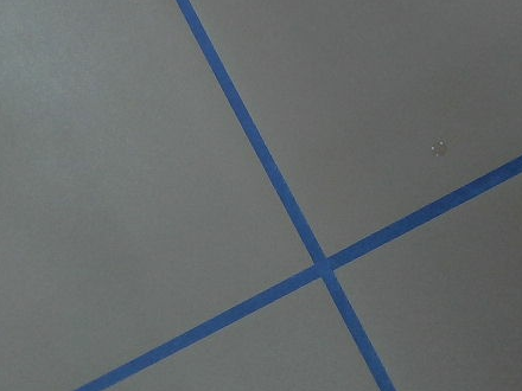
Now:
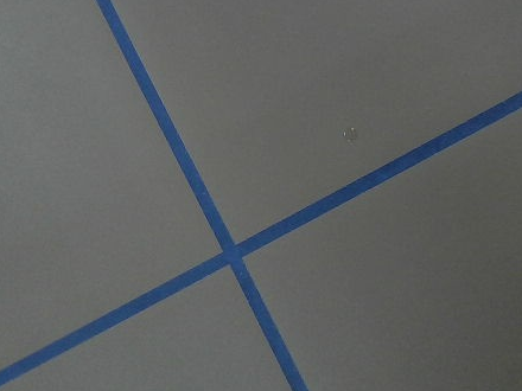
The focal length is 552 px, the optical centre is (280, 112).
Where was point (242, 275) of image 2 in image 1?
[334, 287]
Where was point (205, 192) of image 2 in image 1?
[296, 206]
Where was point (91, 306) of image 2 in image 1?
[193, 313]
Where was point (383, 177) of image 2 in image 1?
[475, 191]
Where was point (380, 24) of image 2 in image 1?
[468, 36]
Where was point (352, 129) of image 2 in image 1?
[442, 144]
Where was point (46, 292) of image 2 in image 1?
[152, 298]
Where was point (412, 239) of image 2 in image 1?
[506, 255]
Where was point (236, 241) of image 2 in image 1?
[327, 254]
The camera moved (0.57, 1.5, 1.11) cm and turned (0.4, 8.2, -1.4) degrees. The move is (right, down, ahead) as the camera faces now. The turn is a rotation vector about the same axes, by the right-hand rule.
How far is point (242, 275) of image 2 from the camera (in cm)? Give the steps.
Same point in image 1: (334, 287)
Lens distortion: small
With the camera's turn undone = (334, 287) rotated by (-0.4, -8.2, 1.4) degrees = (251, 291)
Shift in y = 291 - 275 = 16 px
Pixels from centre = 291 - 112 = 179 px
Depth = (focal length * move down - pixels from centre * move ahead) / shift = (552 * 1.5 - 179 * 1.11) / 16 = (828 - 198.69) / 16 = 629.31 / 16 = 39.3 cm
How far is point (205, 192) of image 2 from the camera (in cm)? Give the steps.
Same point in image 1: (296, 206)
Lens distortion: small
With the camera's turn undone = (296, 206) rotated by (-0.4, -8.2, 1.4) degrees = (214, 210)
Shift in y = 210 - 192 = 18 px
Pixels from centre = 210 - 112 = 98 px
Depth = (focal length * move down - pixels from centre * move ahead) / shift = (552 * 1.5 - 98 * 1.11) / 18 = (828 - 108.78) / 18 = 719.22 / 18 = 40.0 cm
